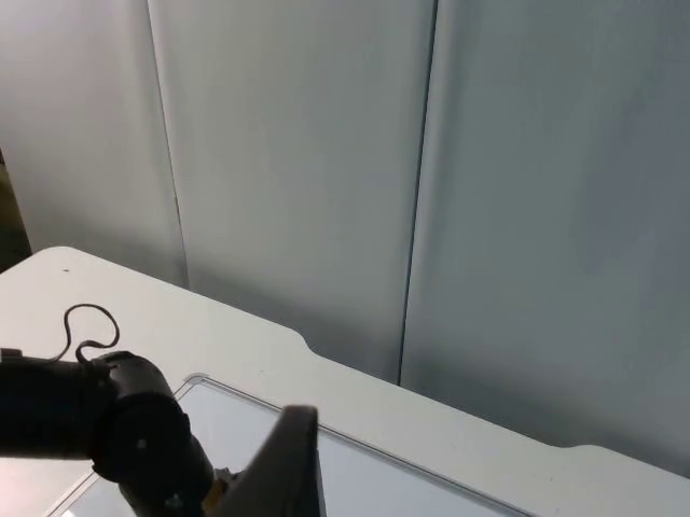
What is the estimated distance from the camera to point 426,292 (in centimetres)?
84.2

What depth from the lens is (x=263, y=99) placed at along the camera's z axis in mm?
812

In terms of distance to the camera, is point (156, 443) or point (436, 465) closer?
point (156, 443)

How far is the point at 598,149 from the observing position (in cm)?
64.4

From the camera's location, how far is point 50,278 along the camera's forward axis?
1.028 metres

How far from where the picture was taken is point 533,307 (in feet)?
2.539

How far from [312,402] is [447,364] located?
0.633 feet

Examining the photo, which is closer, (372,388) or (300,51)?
(300,51)

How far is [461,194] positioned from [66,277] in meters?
0.640

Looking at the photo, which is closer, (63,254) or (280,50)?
(280,50)

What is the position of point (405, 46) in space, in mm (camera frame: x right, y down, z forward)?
(64, -240, 687)

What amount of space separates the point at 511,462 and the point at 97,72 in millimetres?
755

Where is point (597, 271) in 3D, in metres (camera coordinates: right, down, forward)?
(0.273, -0.006, 0.711)

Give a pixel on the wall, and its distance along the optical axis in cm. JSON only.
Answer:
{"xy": [431, 162], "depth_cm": 74.2}

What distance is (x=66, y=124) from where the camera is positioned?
102.1cm

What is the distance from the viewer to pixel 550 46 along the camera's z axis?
61.9 cm

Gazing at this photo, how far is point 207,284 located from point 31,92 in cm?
39.7

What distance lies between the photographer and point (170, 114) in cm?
90.4
